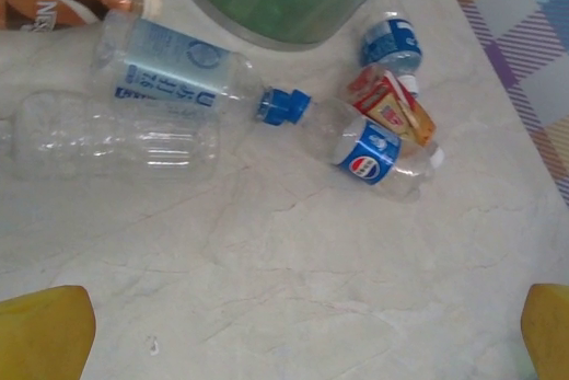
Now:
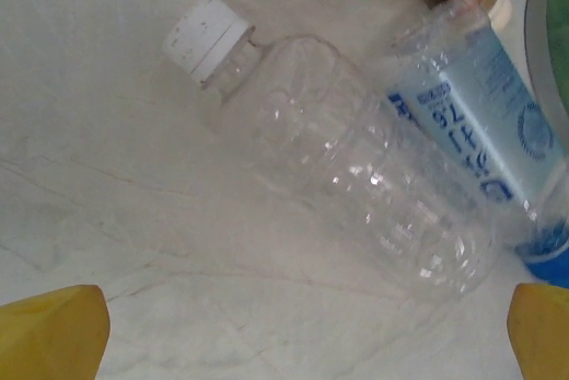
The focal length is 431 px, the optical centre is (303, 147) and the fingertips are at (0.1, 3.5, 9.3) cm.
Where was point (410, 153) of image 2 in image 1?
[130, 113]
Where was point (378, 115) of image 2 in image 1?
[97, 107]
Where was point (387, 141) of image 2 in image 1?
[112, 116]
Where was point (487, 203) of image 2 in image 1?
[206, 107]
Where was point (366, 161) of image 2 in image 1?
[107, 133]
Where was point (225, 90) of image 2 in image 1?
[8, 152]
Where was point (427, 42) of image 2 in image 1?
[113, 48]
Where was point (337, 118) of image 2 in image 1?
[75, 123]
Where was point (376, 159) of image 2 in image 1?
[113, 128]
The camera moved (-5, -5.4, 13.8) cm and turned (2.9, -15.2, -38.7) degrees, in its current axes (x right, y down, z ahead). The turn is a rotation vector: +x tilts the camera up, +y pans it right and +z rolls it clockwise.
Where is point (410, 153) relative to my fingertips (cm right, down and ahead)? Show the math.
In image 1: (130, 113)
Lens distortion: small
With the camera's turn undone = (130, 113) rotated by (-2.9, 15.2, 38.7) degrees = (293, 76)
Shift in x = 293 - 410 = -117 px
Pixels from centre = 293 - 303 = -10 px
Depth = (focal length * move right - pixels from centre * move ahead) / shift = (431 * (-5) - (-10) * 13.8) / (-117) = (-2155 - (-138)) / (-117) = -2017 / (-117) = 17.2 cm
Right of the camera = (x - centre x) * depth / focal length = (410 - 303) * 17.2 / 431 = 4.3 cm
Down from the camera = (y - centre y) * depth / focal length = (153 - 147) * 17.2 / 431 = 0.2 cm
Offset = (right, down, depth) - fingertips = (4.3, 0.2, 17.2) - (0.1, 3.5, 9.3) = (4.2, -3.3, 7.9) cm
Between the fingers? no
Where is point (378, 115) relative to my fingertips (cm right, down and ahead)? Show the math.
In image 1: (97, 107)
Lens distortion: small
With the camera's turn undone = (97, 107) rotated by (-2.9, 15.2, 38.7) degrees = (274, 55)
Shift in x = 274 - 378 = -104 px
Pixels from centre = 274 - 303 = -29 px
Depth = (focal length * move right - pixels from centre * move ahead) / shift = (431 * (-5) - (-29) * 13.8) / (-104) = (-2155 - (-400.2)) / (-104) = -1754.8 / (-104) = 16.9 cm
Right of the camera = (x - centre x) * depth / focal length = (378 - 303) * 16.9 / 431 = 2.9 cm
Down from the camera = (y - centre y) * depth / focal length = (115 - 147) * 16.9 / 431 = -1.3 cm
Offset = (right, down, depth) - fingertips = (2.9, -1.3, 16.9) - (0.1, 3.5, 9.3) = (2.8, -4.8, 7.6) cm
Between the fingers? no
